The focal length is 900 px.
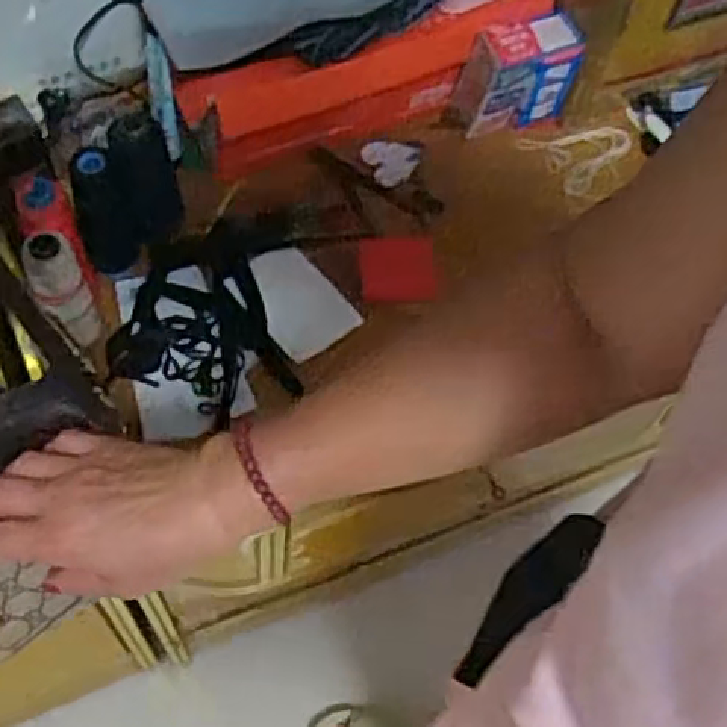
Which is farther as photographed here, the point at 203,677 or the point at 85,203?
the point at 203,677

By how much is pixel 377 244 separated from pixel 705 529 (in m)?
0.557

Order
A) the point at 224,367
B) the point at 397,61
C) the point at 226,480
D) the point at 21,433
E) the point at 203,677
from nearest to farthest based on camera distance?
the point at 226,480 < the point at 21,433 < the point at 224,367 < the point at 397,61 < the point at 203,677

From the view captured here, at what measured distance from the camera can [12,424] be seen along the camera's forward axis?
0.515 meters

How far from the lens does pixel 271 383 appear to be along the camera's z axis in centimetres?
71.2

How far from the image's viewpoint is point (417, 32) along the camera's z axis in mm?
786

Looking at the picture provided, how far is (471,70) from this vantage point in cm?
82.6

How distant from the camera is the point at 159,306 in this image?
2.410ft

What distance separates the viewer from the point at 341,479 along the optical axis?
1.370ft

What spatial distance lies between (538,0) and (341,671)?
2.956 ft

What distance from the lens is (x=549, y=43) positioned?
2.576 feet

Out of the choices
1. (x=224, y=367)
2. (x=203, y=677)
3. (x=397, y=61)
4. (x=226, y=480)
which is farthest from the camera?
(x=203, y=677)

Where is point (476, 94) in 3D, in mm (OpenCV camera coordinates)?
(94, -237, 842)

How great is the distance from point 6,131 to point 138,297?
166 millimetres

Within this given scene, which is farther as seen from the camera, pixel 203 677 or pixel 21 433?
pixel 203 677

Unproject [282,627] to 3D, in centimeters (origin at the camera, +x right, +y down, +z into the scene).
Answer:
(-12.3, 38.5, 128.5)

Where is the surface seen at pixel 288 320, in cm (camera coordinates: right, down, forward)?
(-6.5, -3.4, 74.0)

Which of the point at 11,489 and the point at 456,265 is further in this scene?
the point at 456,265

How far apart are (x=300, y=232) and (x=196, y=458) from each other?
400mm

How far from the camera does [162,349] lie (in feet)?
2.339

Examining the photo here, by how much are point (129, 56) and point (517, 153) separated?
360 millimetres

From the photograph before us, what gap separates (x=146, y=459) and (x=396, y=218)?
438 millimetres

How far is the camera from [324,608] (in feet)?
4.258
